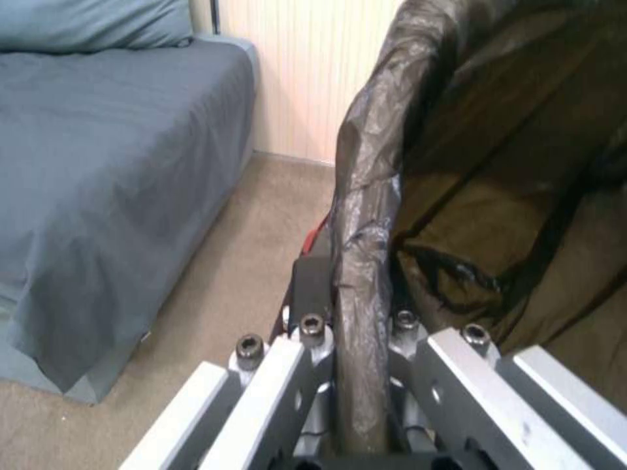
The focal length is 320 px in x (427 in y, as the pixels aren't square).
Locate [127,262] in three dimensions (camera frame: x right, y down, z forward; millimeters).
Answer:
(-266, 25, 465)

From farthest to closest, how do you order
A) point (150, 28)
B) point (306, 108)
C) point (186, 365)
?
1. point (306, 108)
2. point (150, 28)
3. point (186, 365)

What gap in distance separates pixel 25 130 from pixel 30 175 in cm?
12.5

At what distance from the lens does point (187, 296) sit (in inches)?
28.31

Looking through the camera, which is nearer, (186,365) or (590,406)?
(590,406)

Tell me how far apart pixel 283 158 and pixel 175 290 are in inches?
22.37

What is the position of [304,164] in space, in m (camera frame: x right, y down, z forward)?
(-0.024, -0.200, 1.145)

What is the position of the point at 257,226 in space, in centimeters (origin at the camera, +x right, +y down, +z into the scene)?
(-15.0, -2.7, 89.9)

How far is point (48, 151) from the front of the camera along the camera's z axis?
459 mm

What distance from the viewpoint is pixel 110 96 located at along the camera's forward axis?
0.609m

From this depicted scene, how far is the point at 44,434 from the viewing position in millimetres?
518

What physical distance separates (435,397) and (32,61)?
947 millimetres

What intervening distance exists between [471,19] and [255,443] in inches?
5.86

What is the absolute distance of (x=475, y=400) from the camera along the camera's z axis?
7.3 cm

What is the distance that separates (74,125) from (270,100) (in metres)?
0.642

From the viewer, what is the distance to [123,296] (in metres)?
0.463

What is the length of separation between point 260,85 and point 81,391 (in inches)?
31.70

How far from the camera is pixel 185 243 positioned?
2.044 feet

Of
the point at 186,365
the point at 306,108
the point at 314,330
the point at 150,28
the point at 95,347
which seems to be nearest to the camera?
the point at 314,330

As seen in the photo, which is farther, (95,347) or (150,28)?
(150,28)

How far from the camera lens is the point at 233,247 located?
2.736ft

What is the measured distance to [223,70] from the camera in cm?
78.2
